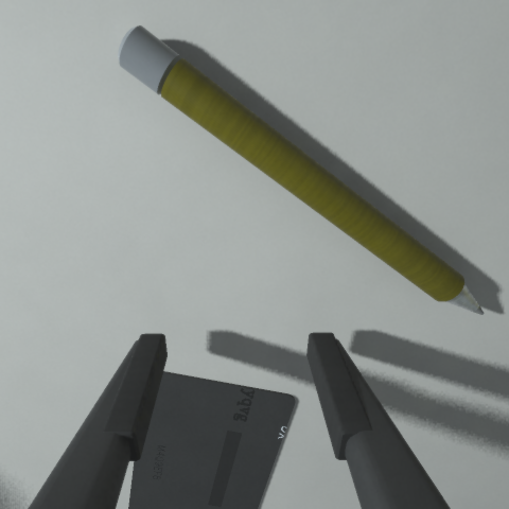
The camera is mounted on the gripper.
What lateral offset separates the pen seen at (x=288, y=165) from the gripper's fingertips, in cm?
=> 1.2 cm to the right
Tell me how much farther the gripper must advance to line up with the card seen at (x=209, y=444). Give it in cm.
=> 0.6 cm
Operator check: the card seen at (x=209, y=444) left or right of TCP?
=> Left
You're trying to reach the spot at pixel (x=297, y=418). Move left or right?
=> Right
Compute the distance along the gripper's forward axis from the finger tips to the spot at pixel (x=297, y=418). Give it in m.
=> 0.007 m
